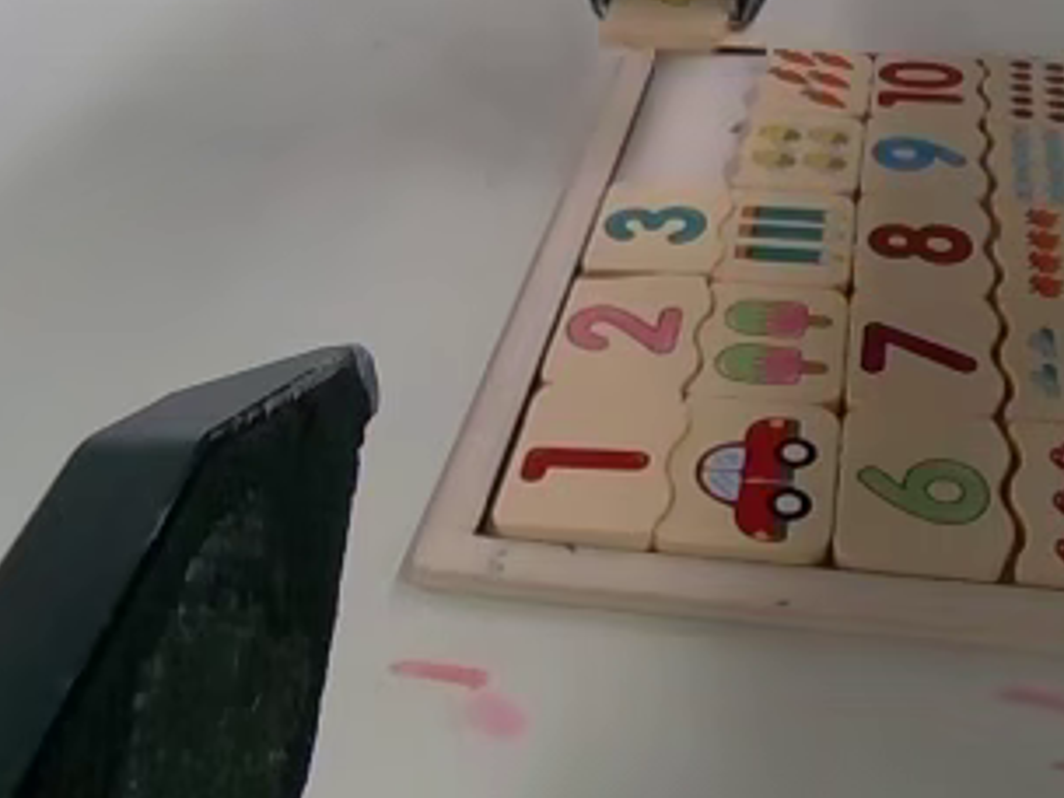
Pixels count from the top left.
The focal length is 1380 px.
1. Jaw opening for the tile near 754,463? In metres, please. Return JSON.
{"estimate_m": 0.027}
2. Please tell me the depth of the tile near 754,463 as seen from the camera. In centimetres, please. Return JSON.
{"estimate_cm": 23.2}
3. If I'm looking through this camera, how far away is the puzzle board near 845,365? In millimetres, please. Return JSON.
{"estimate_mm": 254}
